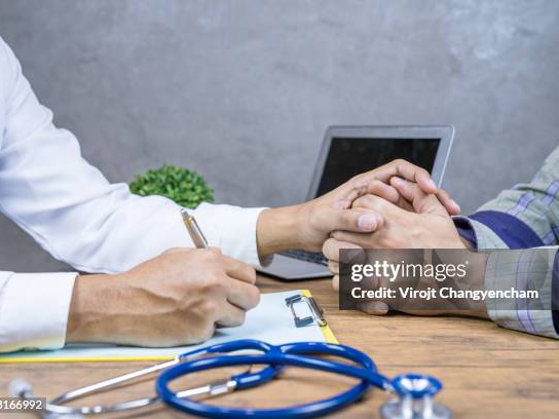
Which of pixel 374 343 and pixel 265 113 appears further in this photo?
pixel 265 113

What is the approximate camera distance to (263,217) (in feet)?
3.69

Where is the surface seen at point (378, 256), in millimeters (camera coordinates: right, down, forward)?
(162, 77, 1040)

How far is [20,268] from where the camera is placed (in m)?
2.19

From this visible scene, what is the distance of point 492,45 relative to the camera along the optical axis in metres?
2.11

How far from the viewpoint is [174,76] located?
212 centimetres

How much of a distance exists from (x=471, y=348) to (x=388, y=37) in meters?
1.58

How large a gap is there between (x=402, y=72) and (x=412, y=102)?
0.34 feet

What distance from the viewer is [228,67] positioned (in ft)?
6.94

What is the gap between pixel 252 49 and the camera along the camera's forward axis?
6.92ft

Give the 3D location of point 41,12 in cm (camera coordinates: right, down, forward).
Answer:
(-78, -64, 208)

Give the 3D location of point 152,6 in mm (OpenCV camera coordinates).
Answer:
(-416, -665, 2086)

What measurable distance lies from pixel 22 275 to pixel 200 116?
1.43 metres

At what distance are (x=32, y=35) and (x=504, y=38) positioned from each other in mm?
1554

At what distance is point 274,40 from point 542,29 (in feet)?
2.90

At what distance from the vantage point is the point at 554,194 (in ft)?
4.11

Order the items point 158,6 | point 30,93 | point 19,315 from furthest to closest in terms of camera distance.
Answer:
point 158,6
point 30,93
point 19,315

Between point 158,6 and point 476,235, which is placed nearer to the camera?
point 476,235

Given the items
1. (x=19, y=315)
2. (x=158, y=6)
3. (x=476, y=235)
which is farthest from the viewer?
(x=158, y=6)

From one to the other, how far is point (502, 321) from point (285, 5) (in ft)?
5.08

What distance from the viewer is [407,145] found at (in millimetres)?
1444

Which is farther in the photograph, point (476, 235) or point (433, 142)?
point (433, 142)

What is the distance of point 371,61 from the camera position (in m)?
2.12
